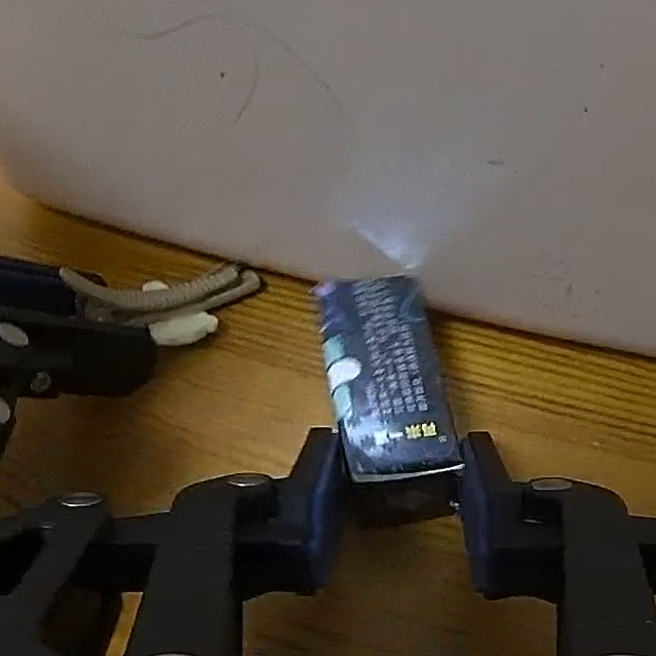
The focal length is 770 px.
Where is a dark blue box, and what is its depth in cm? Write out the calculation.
Position in the image: (387, 376)
Edges: (333, 410), (441, 385)
Apparent span = √((441 - 333)² + (410 - 385)²) = 111 px
True span ≈ 2.0 cm
Depth = focal length × true span / apparent span = 770 × 2.0 / 111 = 13.9 cm
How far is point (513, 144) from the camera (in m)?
0.139
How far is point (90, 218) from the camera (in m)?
0.205
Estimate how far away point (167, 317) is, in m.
0.189
